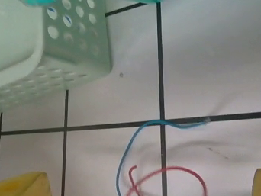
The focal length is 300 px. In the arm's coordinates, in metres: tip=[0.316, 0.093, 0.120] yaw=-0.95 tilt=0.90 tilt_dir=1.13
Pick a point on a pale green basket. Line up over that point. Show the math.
Pale green basket: pixel (76, 53)
Going straight down, the gripper lands at: (245, 174)
Offset right in the picture ~ -0.096 m
Offset up in the picture ~ 0.084 m
Picture right, in the arm's axes = (cos(yaw), sin(yaw)) = (cos(-0.95), sin(-0.95)) = (0.582, -0.813)
Picture up, in the arm's axes = (-sin(yaw), cos(yaw)) = (0.813, 0.582)
Move = offset right * picture right + offset up * picture up = -0.096 * (0.582, -0.813) + 0.084 * (0.813, 0.582) = (0.012, 0.127) m
Goal = tip + move = (0.316, 0.093) + (0.012, 0.127) = (0.328, 0.220) m
Length of the move = sqrt(0.012**2 + 0.127**2) = 0.128 m
Lined up to begin with (within 0.02 m)? 0.128 >= 0.02, so no
